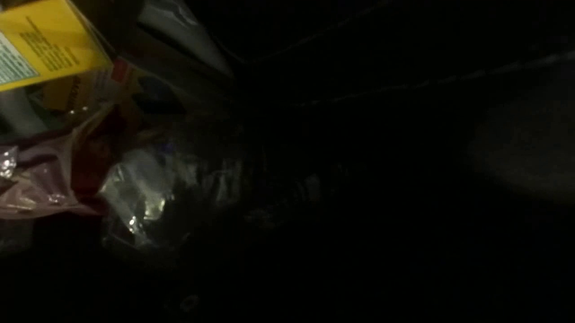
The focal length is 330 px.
Prompt: Determine the distance from the spot at pixel (332, 189) to the spot at pixel (165, 13). In mm, please.
Response: 121 mm

Prompt: Which lies at the greater depth: the spot at pixel (332, 189) or the spot at pixel (181, 307)?
Response: the spot at pixel (332, 189)

Prompt: depth from camera for the spot at pixel (165, 13)
In mm, please.
Response: 166 mm

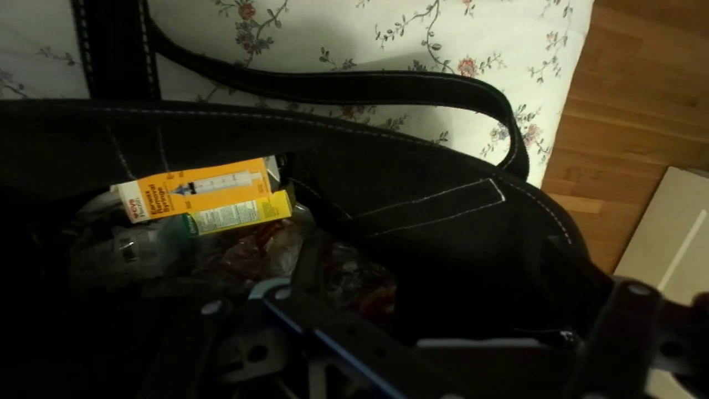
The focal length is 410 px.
Prompt: Determine the distance from the orange box at (204, 188) to the yellow box at (243, 213). In mm, please.
Response: 46 mm

Prompt: Which lies at the greater depth: the spot at pixel (543, 92) or the orange box at (204, 188)?
Response: the spot at pixel (543, 92)

Prompt: depth from camera for the yellow box at (243, 213)
In mm, please.
Response: 398 mm

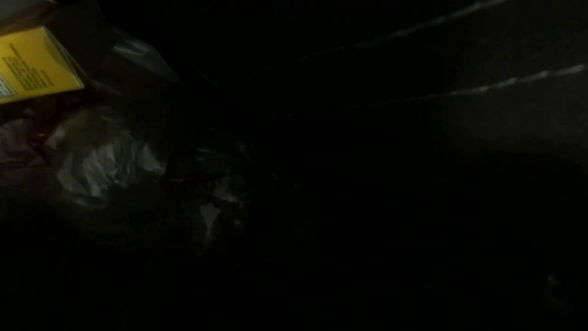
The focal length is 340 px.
Prompt: Determine the distance from the yellow packet at (39, 67) to the spot at pixel (128, 85). In mm, please.
Response: 50 mm

Prompt: Which lies at the greater depth: the yellow packet at (39, 67) or the spot at pixel (136, 56)?
Response: the spot at pixel (136, 56)

Prompt: depth from camera for the spot at pixel (128, 85)
In mm, please.
Response: 201 mm

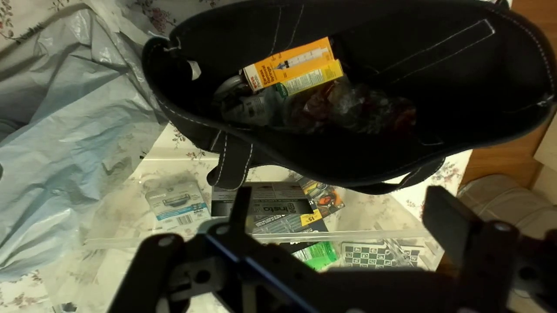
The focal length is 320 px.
Prompt: Determine the distance from the yellow box at (310, 78) to the spot at pixel (213, 212). In mm, please.
Response: 256 mm

Prompt: Which lies at the greater depth: the spot at pixel (213, 212) or the spot at pixel (142, 186)?
Response: the spot at pixel (142, 186)

Prompt: depth from camera for the yellow box at (310, 78)
In mm, please.
Response: 507 mm

